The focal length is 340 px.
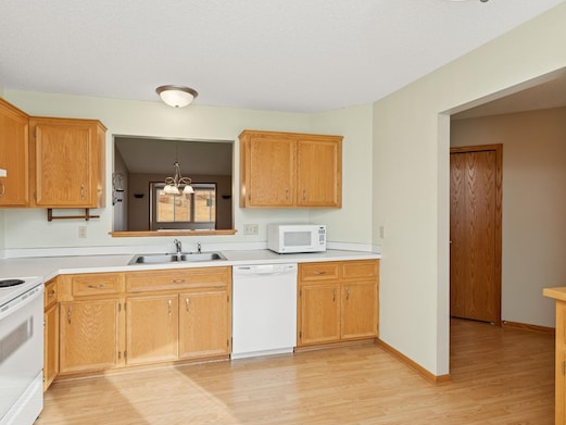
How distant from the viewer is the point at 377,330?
3.32m

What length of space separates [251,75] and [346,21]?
0.95m

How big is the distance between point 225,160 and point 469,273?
418 centimetres

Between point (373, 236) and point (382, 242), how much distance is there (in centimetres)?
17

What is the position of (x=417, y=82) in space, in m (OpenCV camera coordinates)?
(1.10, -1.08, 2.84)

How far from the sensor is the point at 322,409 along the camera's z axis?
2.24 m

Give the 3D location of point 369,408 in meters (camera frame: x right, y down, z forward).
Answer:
(0.57, 1.29, 2.27)

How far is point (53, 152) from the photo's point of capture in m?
2.66

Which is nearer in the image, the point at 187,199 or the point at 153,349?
the point at 153,349

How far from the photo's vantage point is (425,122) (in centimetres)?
276

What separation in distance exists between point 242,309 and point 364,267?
1225 mm

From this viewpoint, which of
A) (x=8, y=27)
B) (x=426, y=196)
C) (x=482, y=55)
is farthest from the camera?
(x=426, y=196)

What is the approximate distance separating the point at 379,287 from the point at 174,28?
277cm

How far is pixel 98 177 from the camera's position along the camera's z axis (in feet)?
9.27

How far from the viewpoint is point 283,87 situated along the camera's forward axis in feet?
9.57

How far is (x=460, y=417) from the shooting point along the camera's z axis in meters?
2.20

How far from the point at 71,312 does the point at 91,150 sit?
1.32m

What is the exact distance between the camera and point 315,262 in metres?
3.09

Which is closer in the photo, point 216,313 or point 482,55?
point 482,55

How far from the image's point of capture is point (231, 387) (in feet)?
8.11

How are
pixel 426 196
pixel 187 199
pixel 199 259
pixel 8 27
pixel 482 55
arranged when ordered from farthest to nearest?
pixel 187 199 > pixel 199 259 > pixel 426 196 > pixel 482 55 > pixel 8 27

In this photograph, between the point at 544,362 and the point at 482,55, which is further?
the point at 544,362

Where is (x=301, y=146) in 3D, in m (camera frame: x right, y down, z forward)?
(0.18, -0.67, 3.40)
